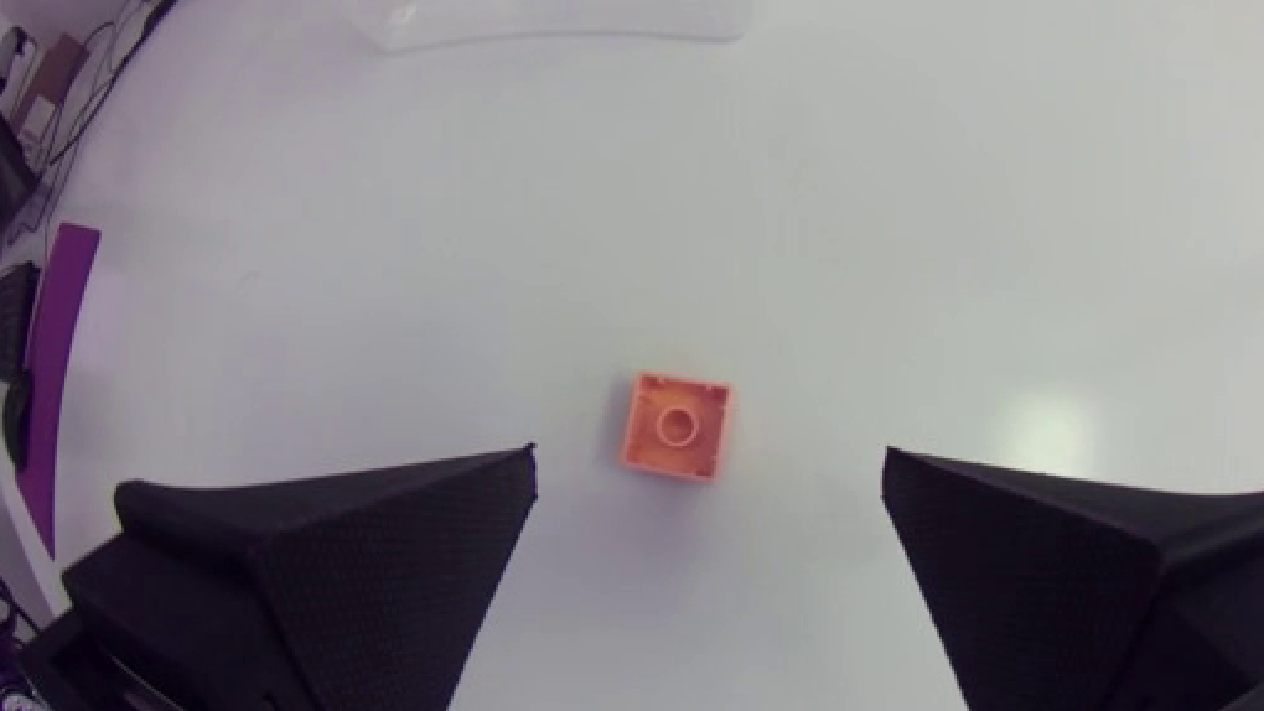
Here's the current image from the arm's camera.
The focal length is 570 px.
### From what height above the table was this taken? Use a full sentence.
The lens's height over the table is 0.199 meters.

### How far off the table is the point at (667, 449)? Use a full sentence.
The point at (667, 449) is 0.017 meters above the table.

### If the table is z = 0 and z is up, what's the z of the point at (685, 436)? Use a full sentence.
Measured up from the table, the point at (685, 436) is at 0.017 meters.

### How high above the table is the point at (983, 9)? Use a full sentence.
Relative to the table, the height of the point at (983, 9) is 0.000 meters.

